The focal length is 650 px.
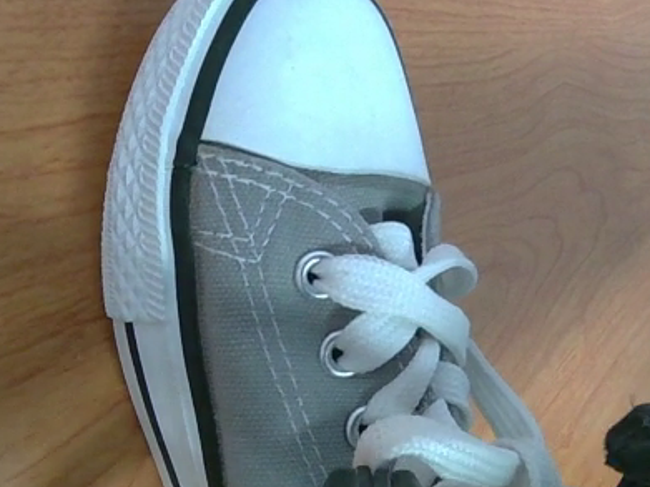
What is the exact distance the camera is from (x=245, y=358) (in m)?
0.120

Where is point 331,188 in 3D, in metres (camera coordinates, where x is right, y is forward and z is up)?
(0.002, 0.133, 0.011)

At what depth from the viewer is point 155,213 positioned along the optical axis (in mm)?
127

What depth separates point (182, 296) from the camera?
0.413ft

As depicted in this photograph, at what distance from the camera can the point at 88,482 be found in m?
0.134

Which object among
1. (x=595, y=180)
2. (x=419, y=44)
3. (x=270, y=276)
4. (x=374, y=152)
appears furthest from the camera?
(x=595, y=180)

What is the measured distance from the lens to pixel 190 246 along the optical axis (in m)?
0.125

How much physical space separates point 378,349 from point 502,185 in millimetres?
167

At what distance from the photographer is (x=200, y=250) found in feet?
0.407

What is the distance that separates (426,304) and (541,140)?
20.1 cm

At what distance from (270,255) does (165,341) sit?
1.07 inches

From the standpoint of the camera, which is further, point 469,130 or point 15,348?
point 469,130

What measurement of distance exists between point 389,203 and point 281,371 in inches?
1.83

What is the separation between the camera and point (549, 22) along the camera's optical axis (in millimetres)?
325

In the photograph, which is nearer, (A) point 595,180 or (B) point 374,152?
(B) point 374,152

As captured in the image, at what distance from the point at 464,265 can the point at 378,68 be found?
50 millimetres

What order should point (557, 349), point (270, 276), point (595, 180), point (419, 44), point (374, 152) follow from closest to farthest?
point (270, 276) → point (374, 152) → point (419, 44) → point (557, 349) → point (595, 180)

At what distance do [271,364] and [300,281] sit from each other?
0.016 meters

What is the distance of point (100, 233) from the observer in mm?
144

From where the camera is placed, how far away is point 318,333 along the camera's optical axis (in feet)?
0.412

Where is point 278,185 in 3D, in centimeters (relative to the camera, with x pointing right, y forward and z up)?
(-0.9, 12.5, 1.1)

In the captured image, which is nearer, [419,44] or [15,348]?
[15,348]

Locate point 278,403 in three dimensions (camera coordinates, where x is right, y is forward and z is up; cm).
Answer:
(-0.9, 12.0, -3.0)
